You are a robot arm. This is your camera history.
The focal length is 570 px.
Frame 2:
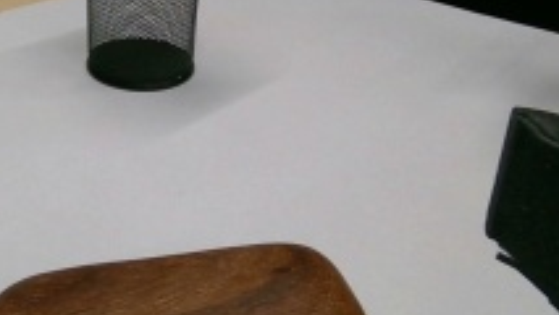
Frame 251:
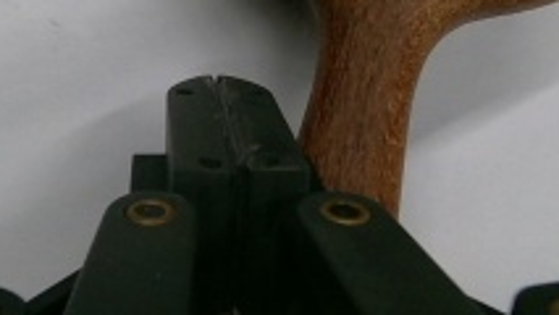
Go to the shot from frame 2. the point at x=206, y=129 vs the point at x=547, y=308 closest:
the point at x=547, y=308
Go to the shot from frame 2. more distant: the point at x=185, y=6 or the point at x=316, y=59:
the point at x=316, y=59
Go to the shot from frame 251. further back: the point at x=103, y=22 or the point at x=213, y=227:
the point at x=103, y=22
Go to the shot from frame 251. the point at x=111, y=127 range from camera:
12cm
